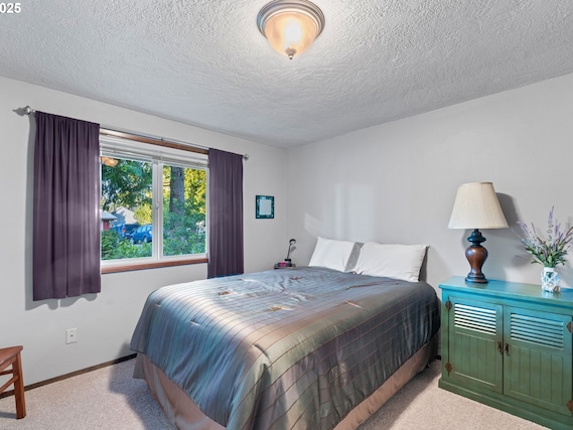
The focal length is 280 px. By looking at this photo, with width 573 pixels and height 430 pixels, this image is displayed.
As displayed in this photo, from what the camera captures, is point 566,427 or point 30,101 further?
point 30,101

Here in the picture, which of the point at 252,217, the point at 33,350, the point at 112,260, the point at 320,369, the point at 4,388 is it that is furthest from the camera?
the point at 252,217

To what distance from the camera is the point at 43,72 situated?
213 cm

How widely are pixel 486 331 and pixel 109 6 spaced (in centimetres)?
305

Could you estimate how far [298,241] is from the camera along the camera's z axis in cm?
411

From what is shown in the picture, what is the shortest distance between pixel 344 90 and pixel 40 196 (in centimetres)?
259

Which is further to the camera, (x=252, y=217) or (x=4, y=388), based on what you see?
(x=252, y=217)

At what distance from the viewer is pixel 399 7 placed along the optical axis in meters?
1.41

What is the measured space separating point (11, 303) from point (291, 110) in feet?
9.17

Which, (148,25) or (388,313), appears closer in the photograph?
(148,25)

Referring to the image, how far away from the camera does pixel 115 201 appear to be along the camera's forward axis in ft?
9.39

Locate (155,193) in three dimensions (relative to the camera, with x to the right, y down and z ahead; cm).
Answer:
(-140, -23, 309)

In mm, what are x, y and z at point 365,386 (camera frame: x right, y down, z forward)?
(470, 1018, 1658)

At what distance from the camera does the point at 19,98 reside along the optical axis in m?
2.28

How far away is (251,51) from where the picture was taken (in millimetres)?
1818

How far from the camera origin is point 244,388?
4.02ft

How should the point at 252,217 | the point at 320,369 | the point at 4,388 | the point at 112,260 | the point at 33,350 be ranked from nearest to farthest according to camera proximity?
the point at 320,369, the point at 4,388, the point at 33,350, the point at 112,260, the point at 252,217

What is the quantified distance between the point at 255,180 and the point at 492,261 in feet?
9.22

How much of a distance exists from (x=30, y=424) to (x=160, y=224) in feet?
5.83

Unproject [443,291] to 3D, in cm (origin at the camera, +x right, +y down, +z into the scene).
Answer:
(125, 61, 218)

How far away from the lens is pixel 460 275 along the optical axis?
2.55m

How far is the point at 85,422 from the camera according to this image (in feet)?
6.10

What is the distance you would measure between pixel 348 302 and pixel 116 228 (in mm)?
2369
